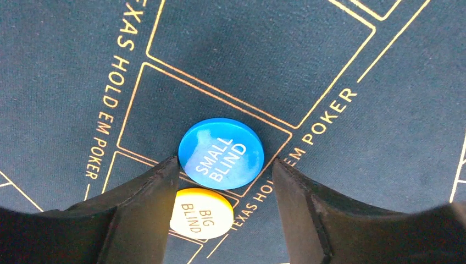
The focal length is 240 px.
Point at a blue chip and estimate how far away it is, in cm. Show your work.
Location: (220, 150)
Edges: (178, 153), (264, 153)
Size in the image = 264 - 178 = 86 px
Actual size ~ 5.0 cm
Distance = focal length * actual size / size in the image = 240 * 5.0 / 86 = 14.0 cm
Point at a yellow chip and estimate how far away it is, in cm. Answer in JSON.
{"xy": [201, 221], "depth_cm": 17.2}
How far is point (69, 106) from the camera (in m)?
0.133
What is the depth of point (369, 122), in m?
0.129
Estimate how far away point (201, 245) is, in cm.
19.9
